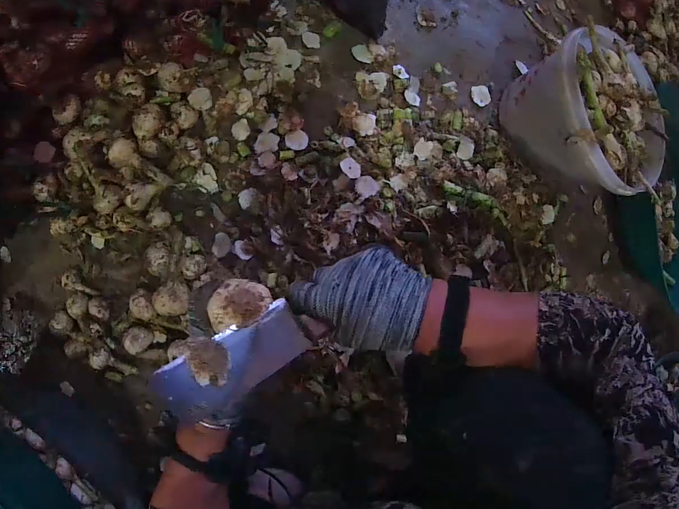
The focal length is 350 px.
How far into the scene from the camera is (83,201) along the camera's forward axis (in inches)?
17.42

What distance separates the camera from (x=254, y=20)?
49.6 cm

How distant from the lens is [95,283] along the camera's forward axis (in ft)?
1.743

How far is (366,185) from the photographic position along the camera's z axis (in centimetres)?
54.4

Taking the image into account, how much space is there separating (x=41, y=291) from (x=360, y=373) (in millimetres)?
671

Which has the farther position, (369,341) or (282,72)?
(282,72)

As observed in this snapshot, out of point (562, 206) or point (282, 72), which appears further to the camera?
point (562, 206)

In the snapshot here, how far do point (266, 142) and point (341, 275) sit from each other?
33.9 cm

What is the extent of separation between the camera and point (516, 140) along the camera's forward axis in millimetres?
536

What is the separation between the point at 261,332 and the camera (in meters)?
0.284

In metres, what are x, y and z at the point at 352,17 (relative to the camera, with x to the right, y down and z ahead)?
(0.041, -0.422, 0.522)

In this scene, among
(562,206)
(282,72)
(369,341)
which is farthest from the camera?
(562,206)

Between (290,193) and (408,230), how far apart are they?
0.198 metres

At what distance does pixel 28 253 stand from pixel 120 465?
554mm

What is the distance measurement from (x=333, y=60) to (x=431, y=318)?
1.543 ft

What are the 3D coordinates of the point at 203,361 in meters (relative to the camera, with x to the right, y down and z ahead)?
(-0.101, 0.083, 0.242)

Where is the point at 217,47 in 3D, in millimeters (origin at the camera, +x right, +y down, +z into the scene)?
(-170, -312, 430)

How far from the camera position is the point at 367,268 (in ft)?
0.997

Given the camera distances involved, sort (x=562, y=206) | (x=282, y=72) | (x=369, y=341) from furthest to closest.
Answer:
(x=562, y=206)
(x=282, y=72)
(x=369, y=341)

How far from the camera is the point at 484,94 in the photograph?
582 millimetres

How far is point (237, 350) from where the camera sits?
0.268 m

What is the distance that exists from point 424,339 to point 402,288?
0.169 ft
